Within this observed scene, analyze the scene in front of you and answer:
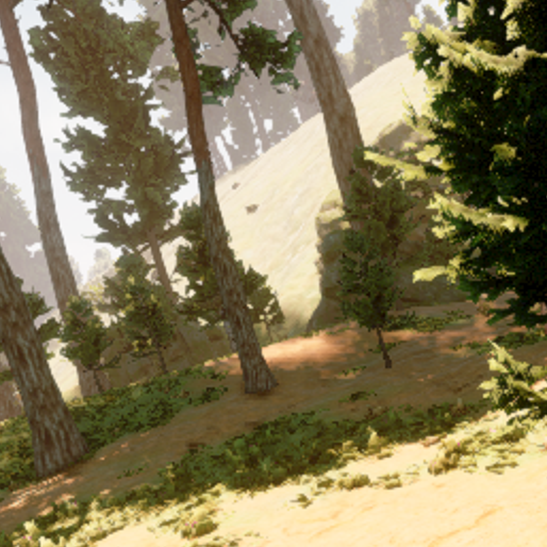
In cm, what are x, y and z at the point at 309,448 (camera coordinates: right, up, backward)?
(77, -368, -1371)

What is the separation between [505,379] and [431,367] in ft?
44.2

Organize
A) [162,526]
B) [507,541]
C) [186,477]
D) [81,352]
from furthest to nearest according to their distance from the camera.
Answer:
[81,352] > [186,477] > [162,526] > [507,541]

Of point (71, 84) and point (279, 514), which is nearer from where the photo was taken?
point (279, 514)

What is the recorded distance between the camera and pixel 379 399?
15.6 meters

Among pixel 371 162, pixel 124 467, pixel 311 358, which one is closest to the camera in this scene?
pixel 124 467

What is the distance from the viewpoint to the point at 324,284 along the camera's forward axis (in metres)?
30.4

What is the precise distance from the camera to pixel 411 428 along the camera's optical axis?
13.0 meters

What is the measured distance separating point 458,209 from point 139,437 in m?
14.6

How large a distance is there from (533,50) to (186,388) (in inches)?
695

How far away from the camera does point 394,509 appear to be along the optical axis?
891 centimetres

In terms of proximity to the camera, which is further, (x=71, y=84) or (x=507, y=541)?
(x=71, y=84)

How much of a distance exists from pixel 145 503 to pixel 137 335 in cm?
1217

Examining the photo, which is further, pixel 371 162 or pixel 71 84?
pixel 71 84

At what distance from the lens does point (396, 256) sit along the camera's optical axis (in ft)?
88.8

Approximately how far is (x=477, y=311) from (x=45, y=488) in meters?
15.1

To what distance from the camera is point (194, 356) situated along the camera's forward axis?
36150mm

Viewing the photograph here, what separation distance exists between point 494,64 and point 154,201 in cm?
3551

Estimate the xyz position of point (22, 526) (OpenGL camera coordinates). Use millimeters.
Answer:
(-5019, -5186, -13651)

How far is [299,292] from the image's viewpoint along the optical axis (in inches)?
1727

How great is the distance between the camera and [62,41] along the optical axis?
135ft

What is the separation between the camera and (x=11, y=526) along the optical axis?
13985 mm

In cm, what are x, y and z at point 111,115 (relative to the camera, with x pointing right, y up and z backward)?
(-857, 811, -4011)
